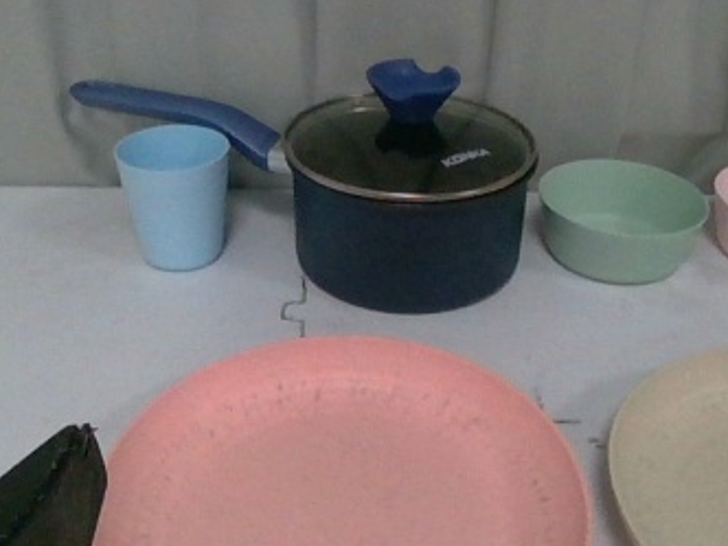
wrist cam: the pink plate at (345, 538) above or below the jaws' center line, how far
Use a full sentence. -> The up/down move of the end effector in its own frame that lines it up with the pink plate at (345, 538) is 25.5 centimetres down.
Determine the axial distance between the fingertips and the pink plate at (345, 538). Use a full sentence. -> The along-axis distance from the fingertips to the pink plate at (345, 538) works out to 21.2 centimetres.
Where is the pink plate at (345, 538) left-right relative to the gripper fingers, and how far? Use a full sentence. -> The lateral shift required before the jaws line up with the pink plate at (345, 538) is 1.6 centimetres left.
